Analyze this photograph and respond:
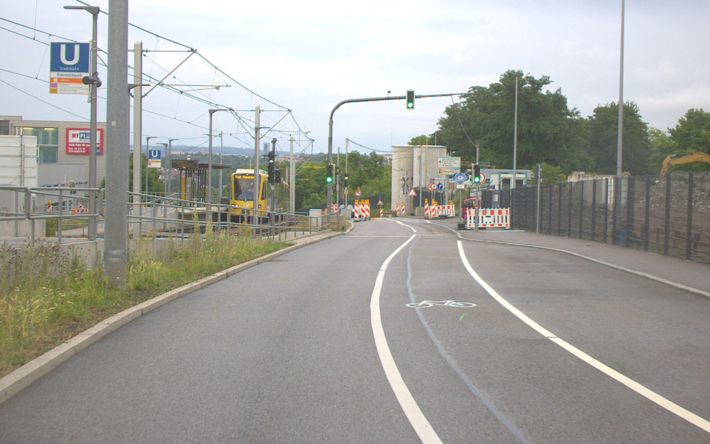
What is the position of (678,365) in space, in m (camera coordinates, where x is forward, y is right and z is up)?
(11.71, 2.94, -1.29)

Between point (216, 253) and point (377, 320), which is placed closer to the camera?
point (377, 320)

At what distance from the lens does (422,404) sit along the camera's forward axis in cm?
952

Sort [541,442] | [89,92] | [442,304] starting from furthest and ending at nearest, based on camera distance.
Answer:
[89,92]
[442,304]
[541,442]

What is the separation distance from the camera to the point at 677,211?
33.0m

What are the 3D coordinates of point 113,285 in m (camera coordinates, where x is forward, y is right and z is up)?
(18.36, -3.44, -0.89)

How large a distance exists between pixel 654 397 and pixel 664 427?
49.4 inches

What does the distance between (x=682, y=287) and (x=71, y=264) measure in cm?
1020

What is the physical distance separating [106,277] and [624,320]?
290 inches

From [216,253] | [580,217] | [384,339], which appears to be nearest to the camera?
[384,339]

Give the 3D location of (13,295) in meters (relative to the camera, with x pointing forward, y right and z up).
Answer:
(14.82, -3.93, -0.84)

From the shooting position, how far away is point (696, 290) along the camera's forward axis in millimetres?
20991

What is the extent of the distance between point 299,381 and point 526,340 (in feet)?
12.2

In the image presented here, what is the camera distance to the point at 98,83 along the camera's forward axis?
22707 millimetres

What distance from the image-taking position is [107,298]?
16.9 meters

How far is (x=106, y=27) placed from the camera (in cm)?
2270

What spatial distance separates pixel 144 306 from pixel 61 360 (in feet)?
18.3

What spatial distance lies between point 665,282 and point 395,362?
39.7ft

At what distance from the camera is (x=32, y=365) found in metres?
11.2

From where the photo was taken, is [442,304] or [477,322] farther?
[442,304]

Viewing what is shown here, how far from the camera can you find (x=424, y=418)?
8885mm

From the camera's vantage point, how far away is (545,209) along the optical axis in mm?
65282

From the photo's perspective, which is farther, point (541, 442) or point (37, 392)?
point (37, 392)
